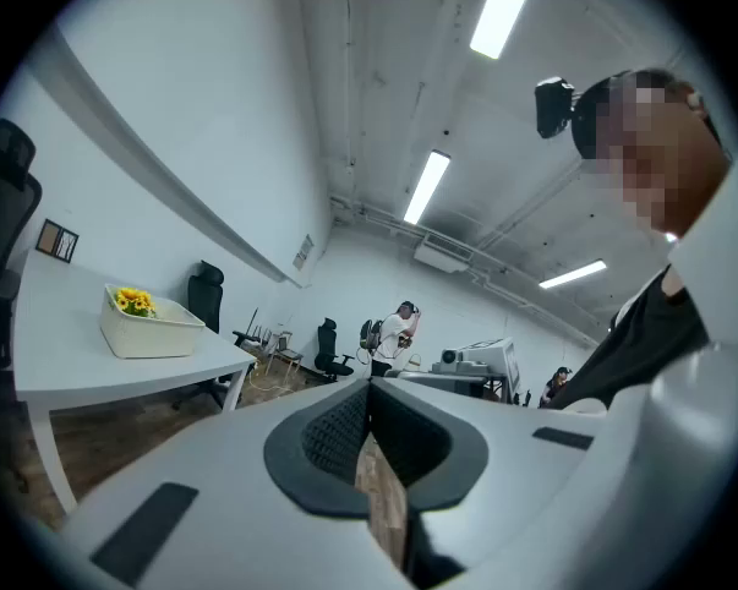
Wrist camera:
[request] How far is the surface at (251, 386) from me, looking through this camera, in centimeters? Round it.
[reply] 180 cm
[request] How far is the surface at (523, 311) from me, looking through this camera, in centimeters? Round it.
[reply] 360 cm
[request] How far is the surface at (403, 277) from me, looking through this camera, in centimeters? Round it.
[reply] 353 cm
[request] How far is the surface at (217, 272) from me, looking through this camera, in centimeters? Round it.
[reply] 138 cm
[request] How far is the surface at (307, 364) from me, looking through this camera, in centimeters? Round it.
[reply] 311 cm
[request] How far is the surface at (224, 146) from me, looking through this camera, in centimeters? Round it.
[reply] 85 cm
